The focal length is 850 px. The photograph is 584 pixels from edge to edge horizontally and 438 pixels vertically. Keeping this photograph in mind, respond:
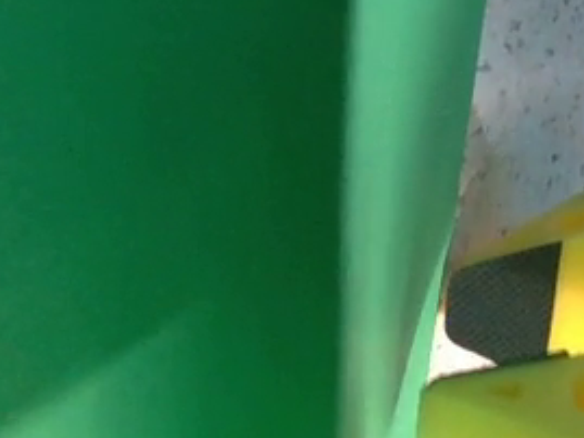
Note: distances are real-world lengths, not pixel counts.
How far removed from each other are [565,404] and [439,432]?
0.021m

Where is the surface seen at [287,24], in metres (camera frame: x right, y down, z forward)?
(0.000, -0.018, 0.078)

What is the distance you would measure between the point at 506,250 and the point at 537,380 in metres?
0.049

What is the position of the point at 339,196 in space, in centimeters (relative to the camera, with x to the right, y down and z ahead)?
(0.5, -0.2, 8.3)

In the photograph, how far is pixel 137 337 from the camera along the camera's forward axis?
0.300ft

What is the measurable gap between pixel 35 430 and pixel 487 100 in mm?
98

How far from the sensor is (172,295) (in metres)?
0.089

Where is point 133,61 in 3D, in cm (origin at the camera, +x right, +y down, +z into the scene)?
(-1.5, -1.5, 8.2)

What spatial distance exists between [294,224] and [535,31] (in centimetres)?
9.6

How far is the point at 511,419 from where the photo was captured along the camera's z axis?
0.101m

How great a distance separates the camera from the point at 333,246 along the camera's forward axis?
8.4cm

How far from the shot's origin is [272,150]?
0.082 metres

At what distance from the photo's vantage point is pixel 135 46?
0.269ft

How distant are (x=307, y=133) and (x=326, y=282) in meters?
0.015

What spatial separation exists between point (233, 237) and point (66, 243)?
0.69 inches

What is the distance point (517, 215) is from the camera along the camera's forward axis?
0.174 meters

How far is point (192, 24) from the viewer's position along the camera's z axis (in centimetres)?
8.0

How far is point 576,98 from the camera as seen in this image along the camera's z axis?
178 mm
